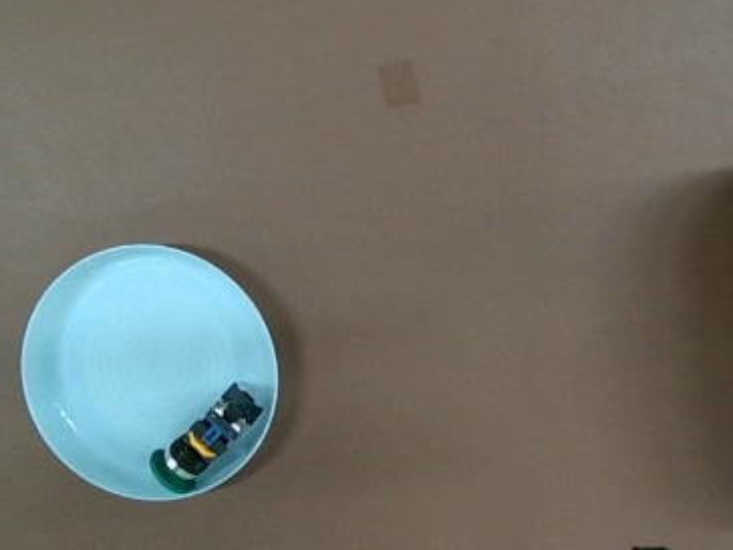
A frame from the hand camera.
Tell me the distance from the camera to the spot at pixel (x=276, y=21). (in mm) Approximately 546 mm.
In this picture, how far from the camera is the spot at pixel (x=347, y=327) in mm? Approximately 563 mm.
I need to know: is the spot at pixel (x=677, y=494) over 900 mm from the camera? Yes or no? No.
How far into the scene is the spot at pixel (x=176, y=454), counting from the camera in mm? Approximately 560 mm.
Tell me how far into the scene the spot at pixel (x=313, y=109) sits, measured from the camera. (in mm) Approximately 549 mm.
